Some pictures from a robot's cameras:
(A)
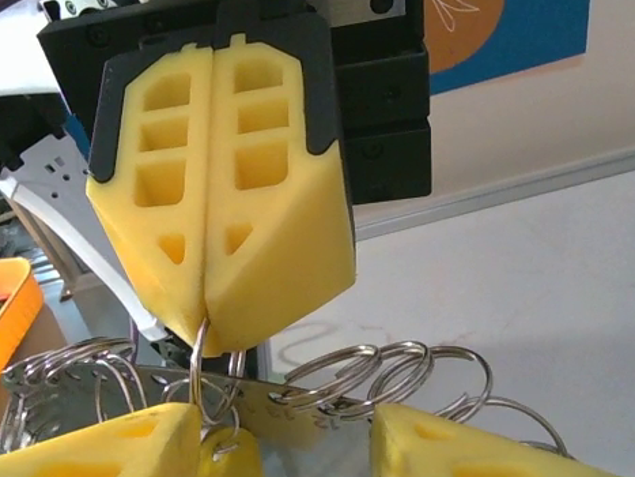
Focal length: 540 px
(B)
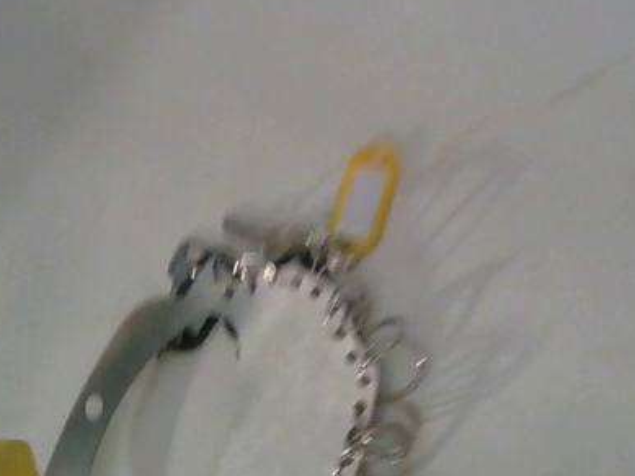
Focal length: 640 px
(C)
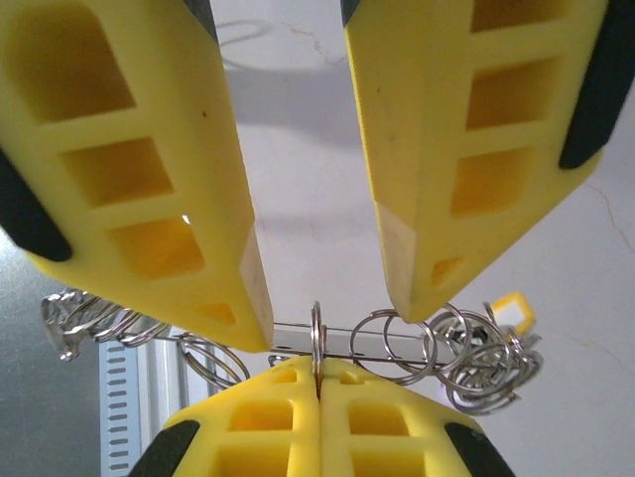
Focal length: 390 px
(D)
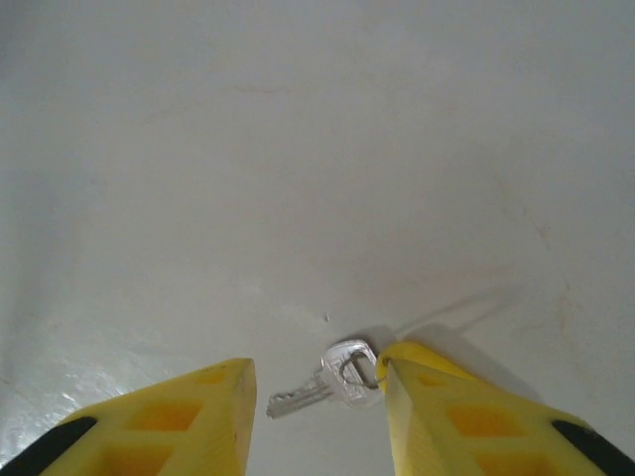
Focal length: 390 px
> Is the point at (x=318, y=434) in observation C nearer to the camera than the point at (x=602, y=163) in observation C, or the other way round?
The point at (x=318, y=434) in observation C
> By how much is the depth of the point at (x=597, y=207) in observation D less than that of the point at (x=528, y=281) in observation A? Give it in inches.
20.2 inches
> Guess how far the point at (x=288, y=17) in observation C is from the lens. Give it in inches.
Around 18.5 inches
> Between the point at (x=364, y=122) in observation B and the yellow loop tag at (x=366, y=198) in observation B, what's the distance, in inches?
Around 1.4 inches
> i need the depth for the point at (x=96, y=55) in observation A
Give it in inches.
Around 5.3 inches
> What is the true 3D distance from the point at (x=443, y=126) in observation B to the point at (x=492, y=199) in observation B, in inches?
Around 1.5 inches
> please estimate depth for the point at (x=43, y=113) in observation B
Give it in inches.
Around 13.6 inches
